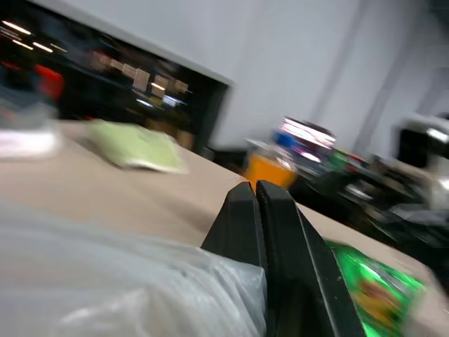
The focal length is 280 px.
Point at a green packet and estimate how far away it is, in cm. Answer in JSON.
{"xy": [130, 145], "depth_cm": 50.7}
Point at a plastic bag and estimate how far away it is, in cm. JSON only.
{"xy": [78, 280], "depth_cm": 6.0}
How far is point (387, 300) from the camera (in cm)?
23.4
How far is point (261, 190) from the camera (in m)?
0.086
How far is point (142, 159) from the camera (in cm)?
50.6
